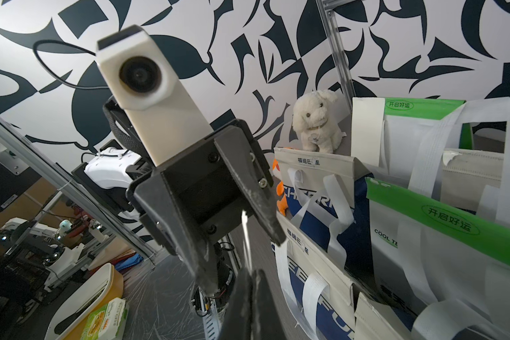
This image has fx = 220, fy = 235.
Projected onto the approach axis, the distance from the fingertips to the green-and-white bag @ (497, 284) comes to 71 millimetres.
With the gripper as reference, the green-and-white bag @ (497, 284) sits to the right.
